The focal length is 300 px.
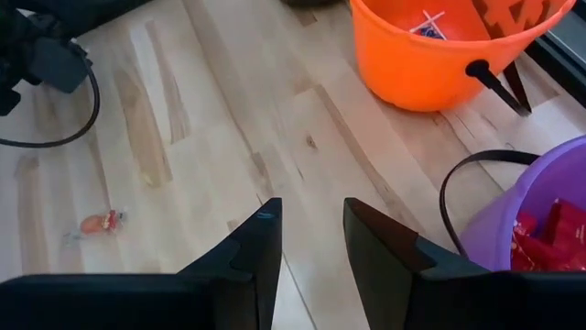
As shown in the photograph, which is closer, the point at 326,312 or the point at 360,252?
the point at 360,252

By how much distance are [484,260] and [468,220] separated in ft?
0.402

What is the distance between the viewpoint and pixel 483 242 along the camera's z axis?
194 mm

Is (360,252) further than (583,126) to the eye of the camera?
No

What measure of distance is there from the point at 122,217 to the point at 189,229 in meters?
0.091

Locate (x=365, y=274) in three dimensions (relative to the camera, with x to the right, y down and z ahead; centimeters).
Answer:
(2.2, 3.2, 8.7)

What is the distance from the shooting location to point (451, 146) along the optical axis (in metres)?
0.326

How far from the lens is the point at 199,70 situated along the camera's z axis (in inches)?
16.75

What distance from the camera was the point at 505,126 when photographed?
1.061ft

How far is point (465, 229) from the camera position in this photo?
267 mm

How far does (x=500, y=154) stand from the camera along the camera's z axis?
30.9cm

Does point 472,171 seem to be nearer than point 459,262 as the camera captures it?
No

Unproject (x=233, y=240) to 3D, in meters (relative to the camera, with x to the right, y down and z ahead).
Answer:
(-0.014, 0.019, 0.072)

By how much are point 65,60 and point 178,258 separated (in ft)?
0.917

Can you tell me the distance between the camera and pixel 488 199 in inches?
11.81

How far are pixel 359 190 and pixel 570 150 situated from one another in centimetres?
17.9

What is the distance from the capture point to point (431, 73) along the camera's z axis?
0.254 metres

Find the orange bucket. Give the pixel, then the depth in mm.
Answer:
[430,46], 221 mm
